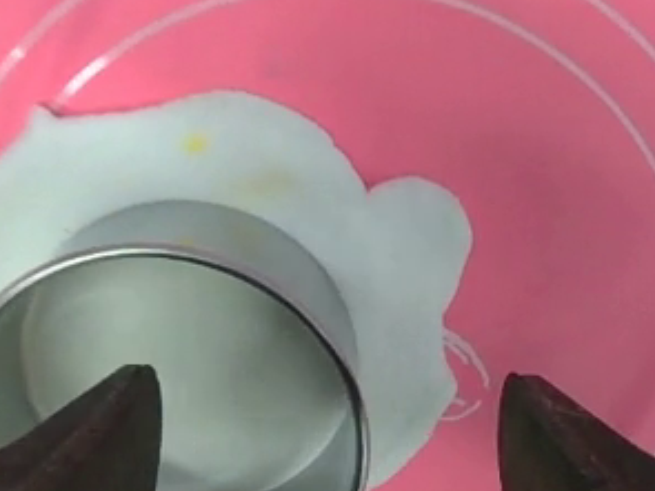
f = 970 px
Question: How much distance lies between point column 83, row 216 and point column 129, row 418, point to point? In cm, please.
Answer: 7.2 cm

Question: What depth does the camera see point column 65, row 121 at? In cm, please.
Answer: 18.3 cm

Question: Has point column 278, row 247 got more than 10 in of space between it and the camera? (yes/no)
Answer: No

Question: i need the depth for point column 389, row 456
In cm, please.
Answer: 20.0 cm

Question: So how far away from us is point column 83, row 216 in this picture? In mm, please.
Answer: 187 mm

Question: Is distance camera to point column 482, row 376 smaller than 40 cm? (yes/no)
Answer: Yes

